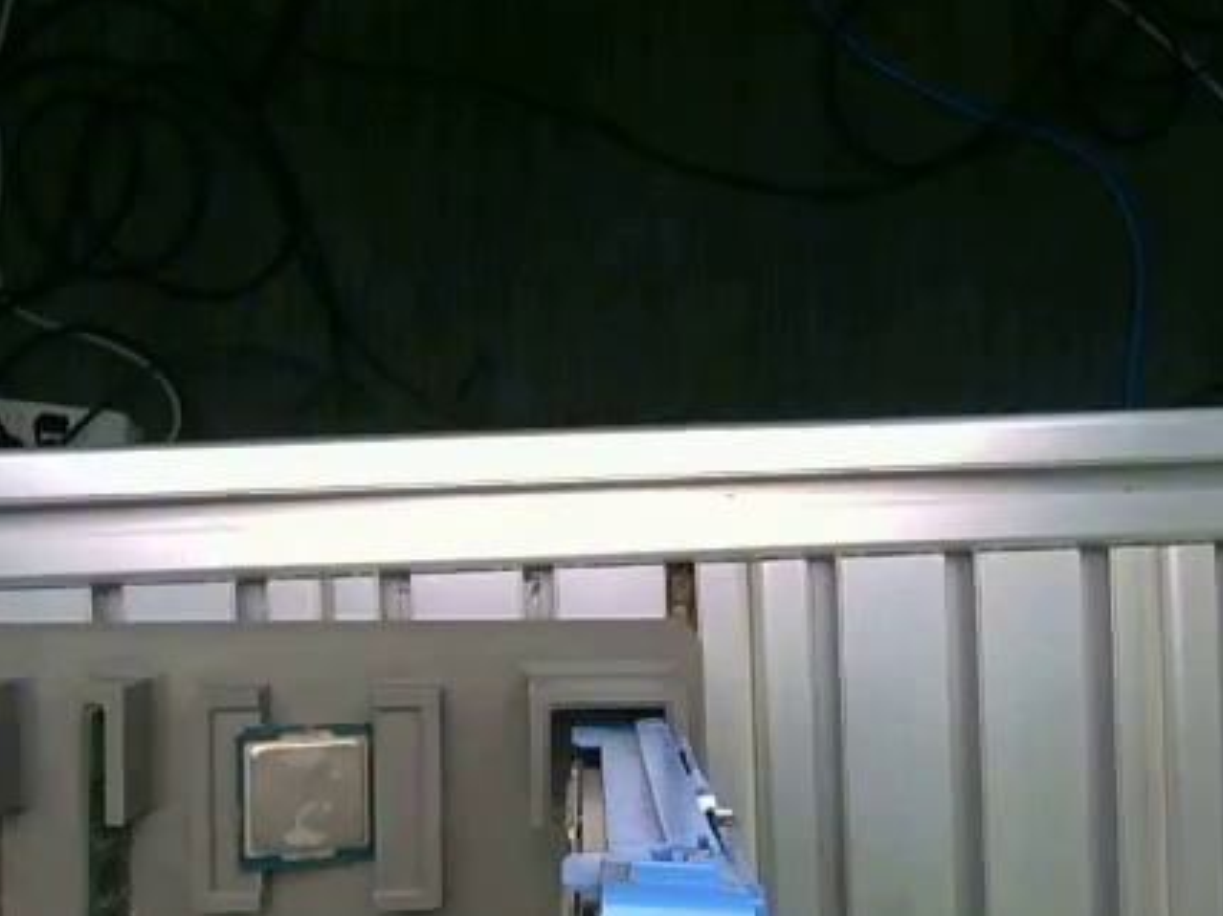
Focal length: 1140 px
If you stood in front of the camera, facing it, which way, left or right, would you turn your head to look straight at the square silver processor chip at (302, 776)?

Right.

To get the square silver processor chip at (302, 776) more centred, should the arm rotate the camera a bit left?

Yes.

